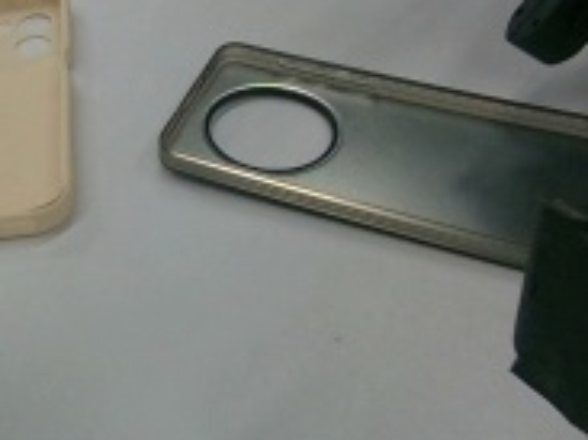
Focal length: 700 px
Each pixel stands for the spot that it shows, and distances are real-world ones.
[request] Between the spot at pixel (x=412, y=216) and the spot at pixel (x=380, y=203), how far is it?
[reply] 1.2 centimetres
[request] I'm trying to figure out if the spot at pixel (x=380, y=203) or the spot at pixel (x=139, y=20) is closer to the camera. Which?
[reply] the spot at pixel (x=380, y=203)
[request] Could you estimate how far the spot at pixel (x=81, y=281) is from the camera?
[reply] 22.7 centimetres
[request] What's the depth to the spot at pixel (x=412, y=216)?
[reply] 26.1 centimetres
[request] How far does the spot at pixel (x=107, y=303) lie from the point of view of this shot?
[reply] 22.2 centimetres
[request] How far does the spot at pixel (x=107, y=303) sit from the spot at pixel (x=53, y=419)?
[reply] 4.3 centimetres
